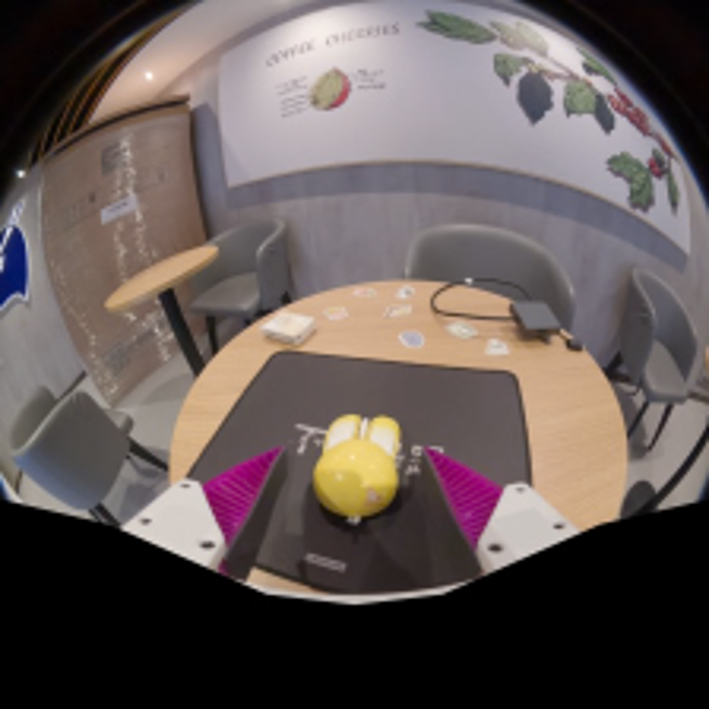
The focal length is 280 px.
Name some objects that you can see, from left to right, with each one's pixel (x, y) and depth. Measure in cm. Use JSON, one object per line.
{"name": "gray chair", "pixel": [251, 276], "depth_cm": 165.0}
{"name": "white small box", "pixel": [286, 327], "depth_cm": 37.6}
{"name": "yellow toy", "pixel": [356, 470], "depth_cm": 16.2}
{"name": "sticker", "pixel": [413, 340], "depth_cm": 35.9}
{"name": "gray chair", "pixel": [441, 251], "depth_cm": 98.8}
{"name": "sticker", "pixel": [457, 327], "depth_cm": 37.5}
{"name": "black mat", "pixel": [473, 416], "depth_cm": 24.6}
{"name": "sticker", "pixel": [492, 346], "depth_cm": 33.3}
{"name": "black electronic device", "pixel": [536, 318], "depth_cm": 32.4}

